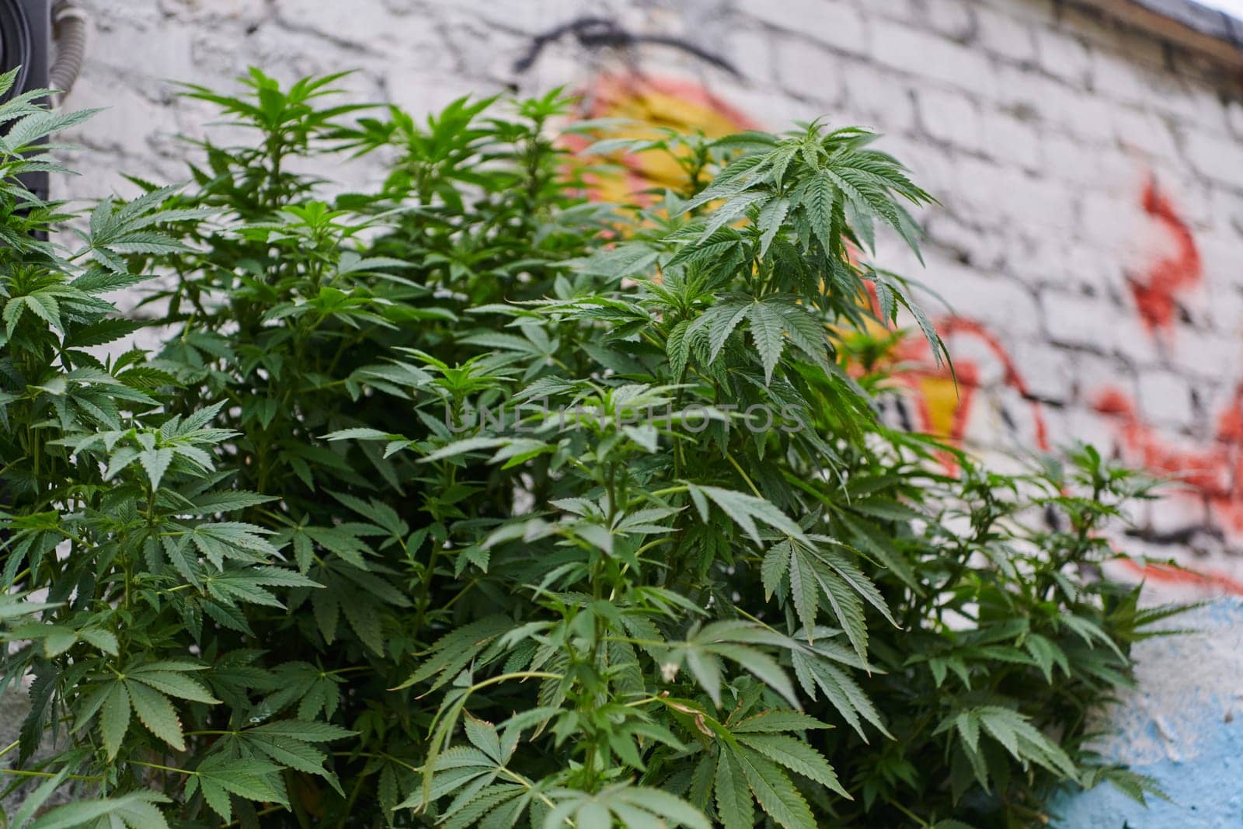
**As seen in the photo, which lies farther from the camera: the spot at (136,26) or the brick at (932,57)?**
The brick at (932,57) is deeper.

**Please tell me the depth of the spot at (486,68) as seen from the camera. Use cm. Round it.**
243 centimeters.

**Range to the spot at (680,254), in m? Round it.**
1.73 meters from the camera.

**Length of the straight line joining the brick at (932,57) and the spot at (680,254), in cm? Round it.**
I get 125 centimeters.

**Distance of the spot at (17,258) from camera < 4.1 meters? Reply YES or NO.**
YES

